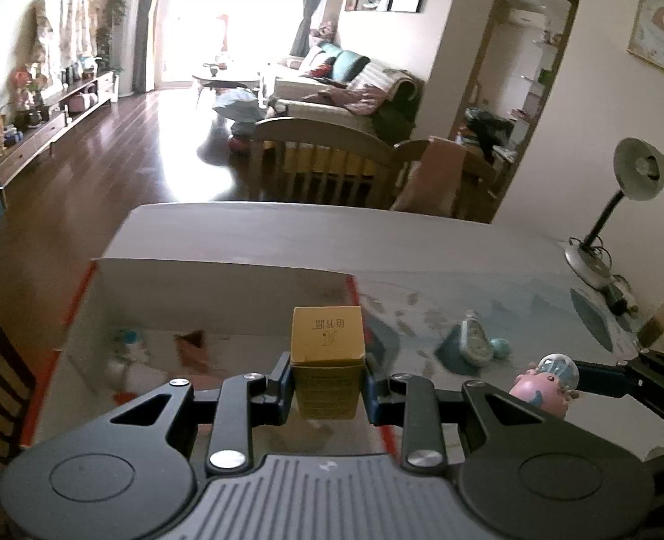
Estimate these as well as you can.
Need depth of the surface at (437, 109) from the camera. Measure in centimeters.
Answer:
It's about 198.1 centimeters away.
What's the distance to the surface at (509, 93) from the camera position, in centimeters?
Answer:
I'd say 366.9 centimeters.
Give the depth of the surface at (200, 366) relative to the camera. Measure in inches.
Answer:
Approximately 12.7 inches.
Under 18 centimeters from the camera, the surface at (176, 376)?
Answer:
No.
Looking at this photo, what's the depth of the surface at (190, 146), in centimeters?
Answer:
It's roughly 250.3 centimeters from the lens.
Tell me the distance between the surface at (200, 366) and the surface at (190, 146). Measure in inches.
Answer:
Roughly 105.1 inches.
